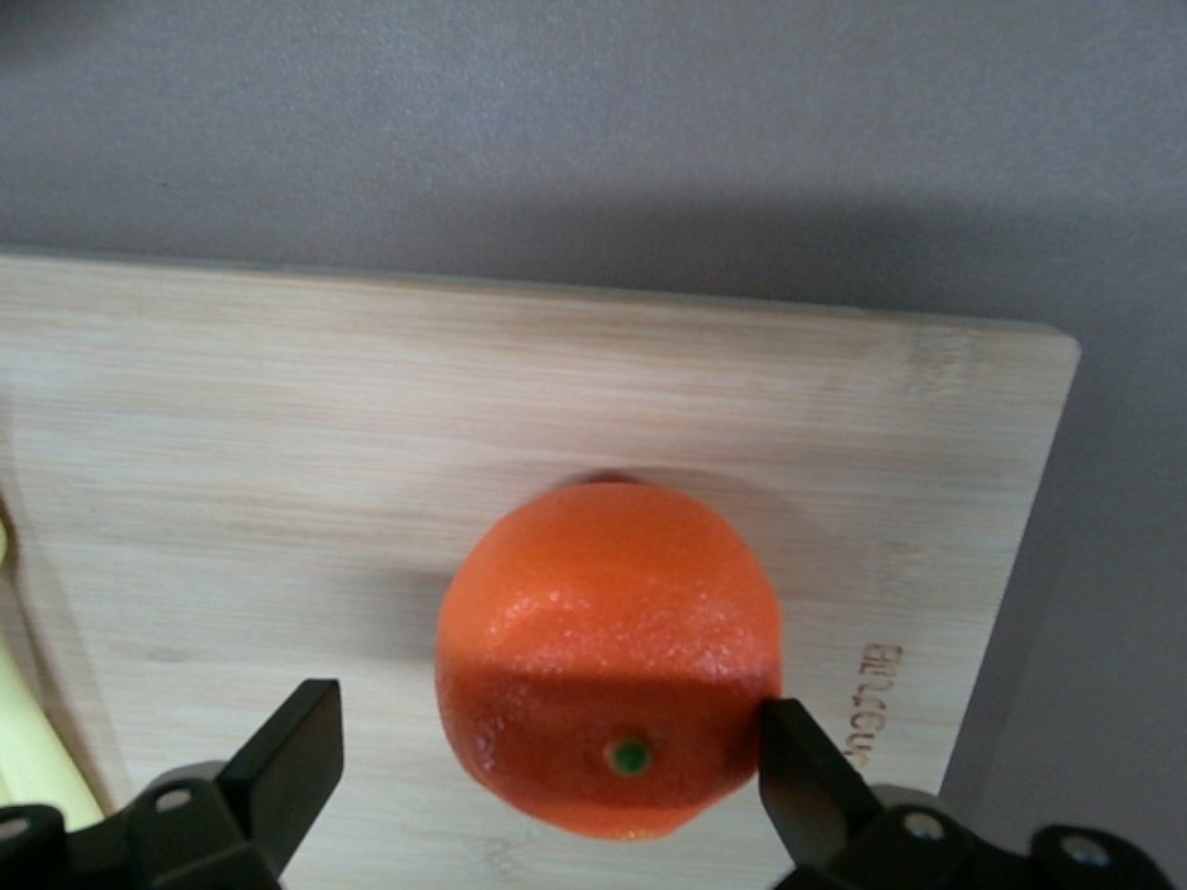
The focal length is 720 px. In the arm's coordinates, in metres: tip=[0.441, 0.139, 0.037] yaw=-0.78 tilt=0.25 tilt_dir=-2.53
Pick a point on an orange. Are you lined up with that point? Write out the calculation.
Orange: at (611, 648)
Going straight down, the gripper lands at: (554, 724)
Error right in the image ≈ 0.014 m
Error up in the image ≈ 0.036 m
Image right, in the arm's axes = (cos(yaw), sin(yaw)) = (cos(-0.78), sin(-0.78)) = (0.711, -0.703)
Image up, in the arm's axes = (-sin(yaw), cos(yaw)) = (0.703, 0.711)
Move = error right · image right + error up · image up = 0.014 · (0.711, -0.703) + 0.036 · (0.703, 0.711) = (0.035, 0.016) m
Goal = tip + move = (0.441, 0.139) + (0.035, 0.016) = (0.476, 0.155) m
Distance to move = √(0.035² + 0.016²) = 0.038 m
Lined up (within 0.02 m)? 0.038 ≥ 0.02, so no
